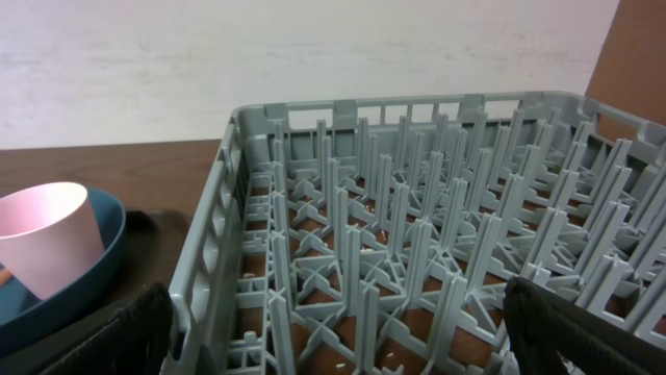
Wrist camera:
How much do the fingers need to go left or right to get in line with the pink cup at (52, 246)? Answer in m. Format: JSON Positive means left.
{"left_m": 0.211}
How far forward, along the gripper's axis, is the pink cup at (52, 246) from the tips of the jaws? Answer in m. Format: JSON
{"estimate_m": 0.138}
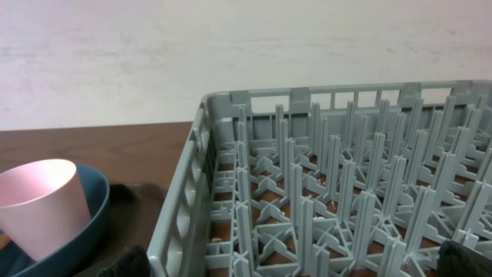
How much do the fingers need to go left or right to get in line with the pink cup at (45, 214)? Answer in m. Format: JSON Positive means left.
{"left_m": 0.211}
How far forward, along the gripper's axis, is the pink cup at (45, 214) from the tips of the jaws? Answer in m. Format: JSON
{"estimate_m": 0.138}
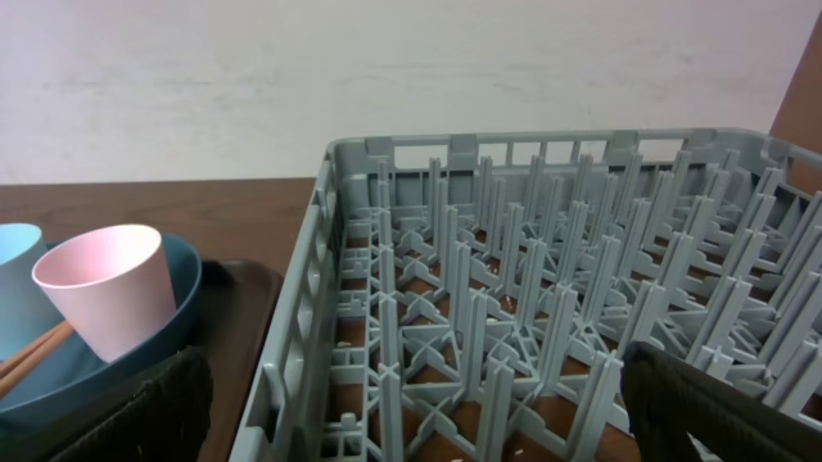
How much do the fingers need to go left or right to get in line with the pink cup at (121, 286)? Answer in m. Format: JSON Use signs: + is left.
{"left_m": 0.184}
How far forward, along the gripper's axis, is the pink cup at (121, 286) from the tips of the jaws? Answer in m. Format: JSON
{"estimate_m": 0.152}
